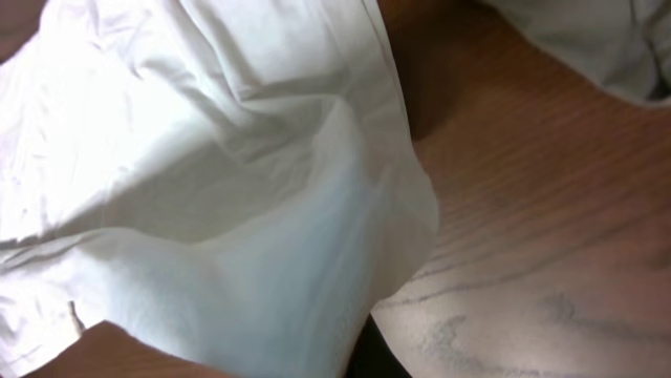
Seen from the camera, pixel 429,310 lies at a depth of 22.2 cm.
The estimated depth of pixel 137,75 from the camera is 29.7 cm.
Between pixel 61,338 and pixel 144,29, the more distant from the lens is pixel 61,338.
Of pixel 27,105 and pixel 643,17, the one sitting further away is pixel 27,105.
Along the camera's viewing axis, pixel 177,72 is 27.8 cm out.
